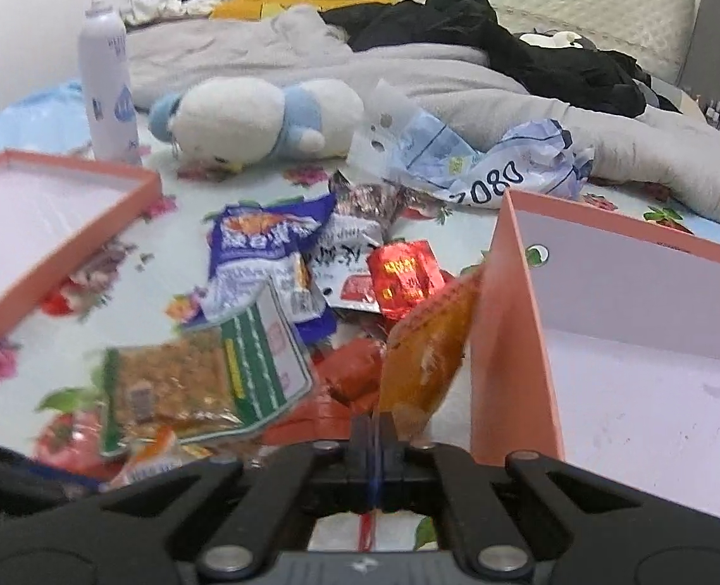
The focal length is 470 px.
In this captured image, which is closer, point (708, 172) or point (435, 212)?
point (435, 212)

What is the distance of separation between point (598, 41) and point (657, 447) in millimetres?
1760

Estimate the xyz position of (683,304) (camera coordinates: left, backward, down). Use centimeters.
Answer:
(-27.3, -32.9, 0.7)

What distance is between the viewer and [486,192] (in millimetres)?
484

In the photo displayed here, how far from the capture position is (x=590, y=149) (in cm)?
54.3

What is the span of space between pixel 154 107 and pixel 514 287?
0.476 m

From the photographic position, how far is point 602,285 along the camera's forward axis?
33.5 cm

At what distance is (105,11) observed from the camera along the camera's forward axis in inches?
15.00

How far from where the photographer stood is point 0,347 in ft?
0.940

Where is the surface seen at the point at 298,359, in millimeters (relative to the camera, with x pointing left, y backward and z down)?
(35, -266, 38)

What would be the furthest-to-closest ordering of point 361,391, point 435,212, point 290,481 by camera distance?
point 435,212 > point 361,391 > point 290,481

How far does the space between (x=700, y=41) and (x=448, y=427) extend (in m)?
2.018

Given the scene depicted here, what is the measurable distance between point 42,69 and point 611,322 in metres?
1.780

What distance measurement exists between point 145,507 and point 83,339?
294 mm

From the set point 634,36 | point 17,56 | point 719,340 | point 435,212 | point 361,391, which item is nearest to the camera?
point 361,391

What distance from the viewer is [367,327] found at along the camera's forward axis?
34.5cm

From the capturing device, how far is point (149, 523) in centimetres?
5.9

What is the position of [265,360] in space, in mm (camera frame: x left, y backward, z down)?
(58, -283, 41)

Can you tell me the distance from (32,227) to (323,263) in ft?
1.068

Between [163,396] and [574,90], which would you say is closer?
[163,396]

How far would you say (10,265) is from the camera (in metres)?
0.361

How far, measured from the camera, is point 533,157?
486 mm

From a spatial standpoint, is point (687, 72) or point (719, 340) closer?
point (719, 340)
